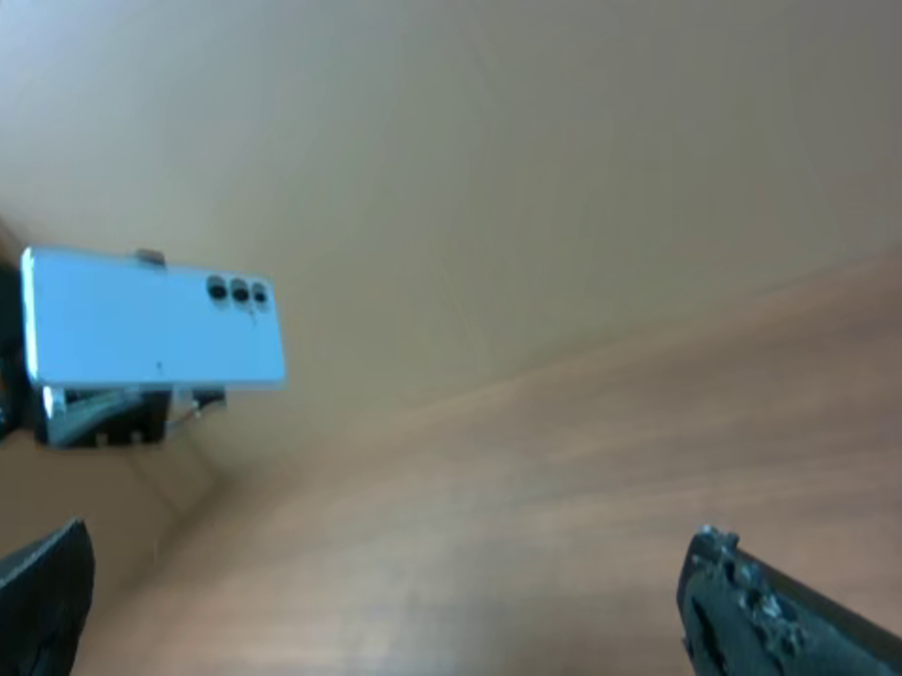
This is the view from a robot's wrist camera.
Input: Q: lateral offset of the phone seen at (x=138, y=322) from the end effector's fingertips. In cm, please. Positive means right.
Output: -13.1
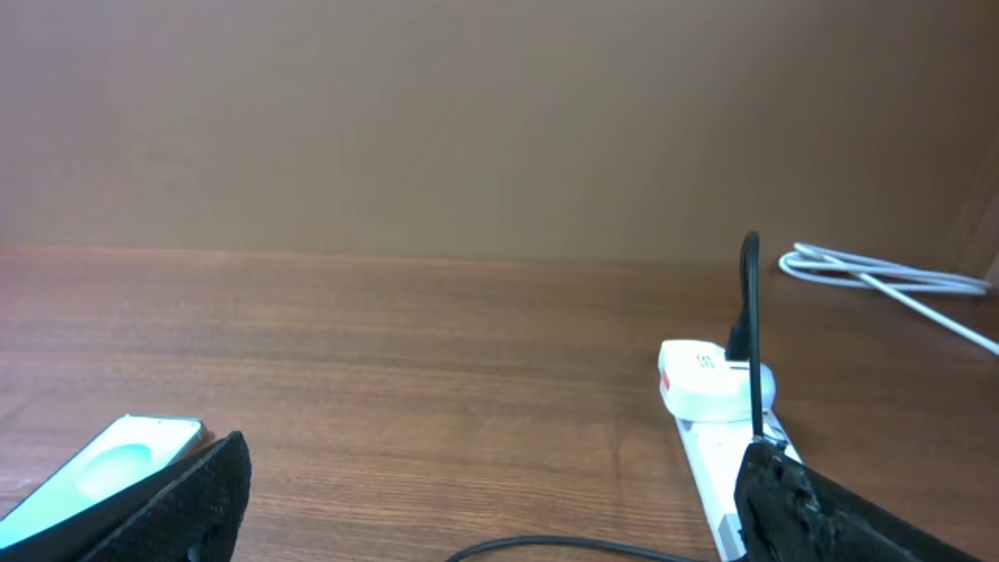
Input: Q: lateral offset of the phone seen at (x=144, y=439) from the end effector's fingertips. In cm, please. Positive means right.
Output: -24.0
